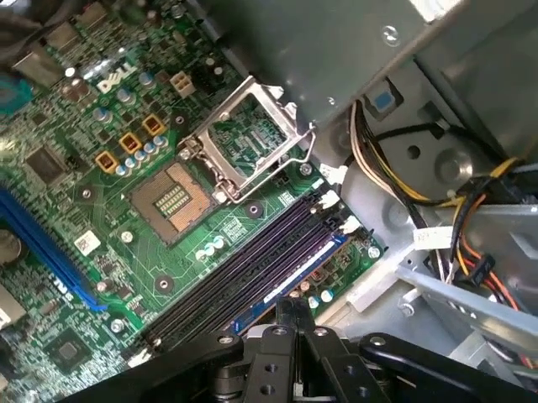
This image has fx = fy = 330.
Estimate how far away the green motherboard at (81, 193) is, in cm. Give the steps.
Real size ~ 15.6 cm
Edges: (7, 117), (181, 295)
Size in the image = sqrt((181 - 7)**2 + (295 - 117)**2) = 249 px
Depth = focal length * real size / size in the image = 330 * 15.6 / 249 = 20.7 cm
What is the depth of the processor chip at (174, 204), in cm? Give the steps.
Real size ~ 4.1 cm
Edges: (151, 177), (193, 227)
Size in the image = sqrt((193 - 151)**2 + (227 - 177)**2) = 65 px
Depth = focal length * real size / size in the image = 330 * 4.1 / 65 = 20.8 cm
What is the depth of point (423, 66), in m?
0.236
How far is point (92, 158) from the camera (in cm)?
20.9
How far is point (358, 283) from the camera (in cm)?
23.3
